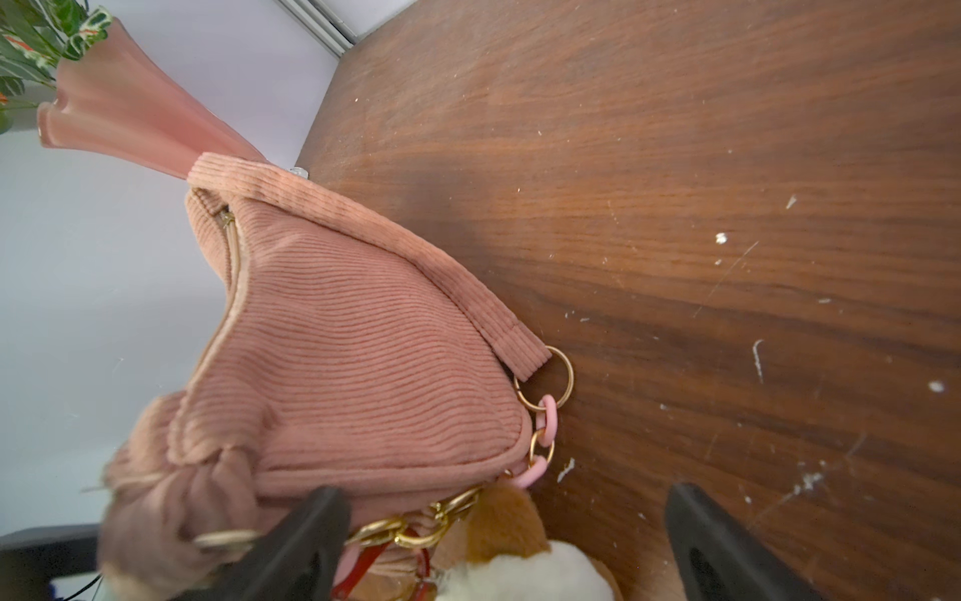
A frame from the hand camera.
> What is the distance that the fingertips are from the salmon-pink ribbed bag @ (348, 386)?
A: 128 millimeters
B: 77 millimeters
B
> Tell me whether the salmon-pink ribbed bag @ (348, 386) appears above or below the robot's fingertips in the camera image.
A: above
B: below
A
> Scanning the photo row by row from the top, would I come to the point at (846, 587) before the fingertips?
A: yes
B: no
B
